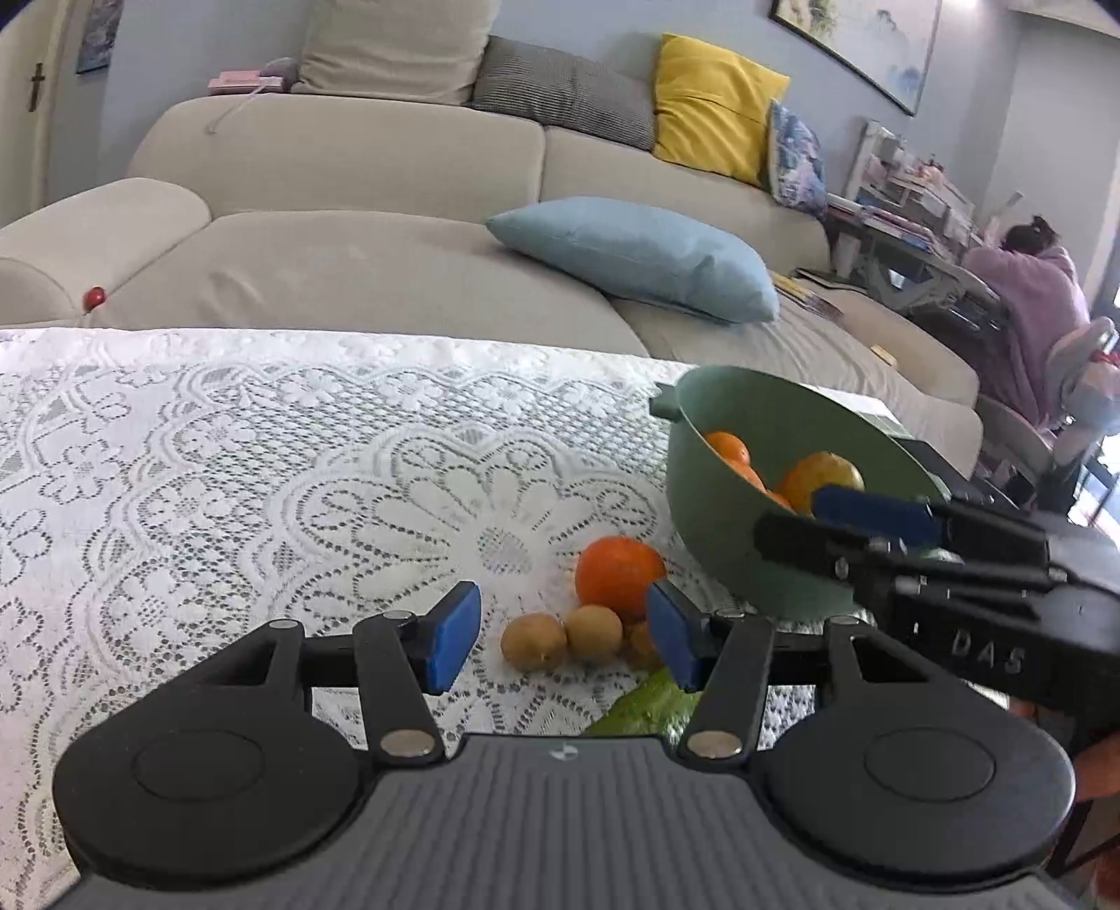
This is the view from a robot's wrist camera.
Input: Of the small round brown fruit at pixel x=534, y=642 and the blue cushion at pixel x=647, y=254, which is smaller once you account for perspective?
Output: small round brown fruit
Input: left or right: which way does the sage-green plastic bowl at pixel x=783, y=421 go to reach the small round brown fruit at pixel x=534, y=642?
Output: left
Input: In camera depth, does carrying the small round brown fruit at pixel x=534, y=642 to the blue cushion at pixel x=647, y=254 take it farther from the lens or closer to the lens?
Output: farther
Input: In the camera image, is the blue cushion at pixel x=647, y=254 up or down from the small round brown fruit at pixel x=534, y=642?
Output: up
Input: To place the sage-green plastic bowl at pixel x=783, y=421 at the blue cushion at pixel x=647, y=254, would a person move it down or up in the picture?
Output: up
Input: If the robot picked up the sage-green plastic bowl at pixel x=783, y=421 and set it down at the blue cushion at pixel x=647, y=254, would the object move farther from the camera or closer to the camera?
Output: farther
